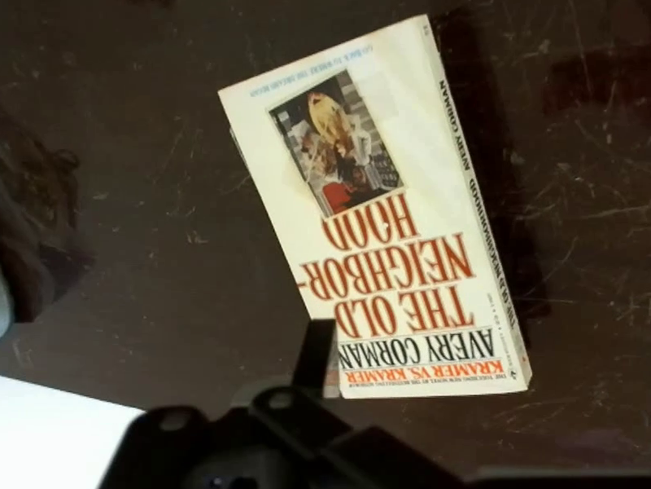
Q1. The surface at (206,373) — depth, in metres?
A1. I'd estimate 0.471 metres.

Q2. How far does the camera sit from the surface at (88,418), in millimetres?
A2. Roughly 832 millimetres.

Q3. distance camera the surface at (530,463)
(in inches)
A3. It's roughly 14.1 inches from the lens.

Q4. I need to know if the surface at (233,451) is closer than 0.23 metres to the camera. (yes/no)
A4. yes

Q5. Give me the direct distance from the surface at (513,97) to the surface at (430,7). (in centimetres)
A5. About 5.7 centimetres apart.

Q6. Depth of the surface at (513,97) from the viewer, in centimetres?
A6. Its depth is about 27.4 centimetres.

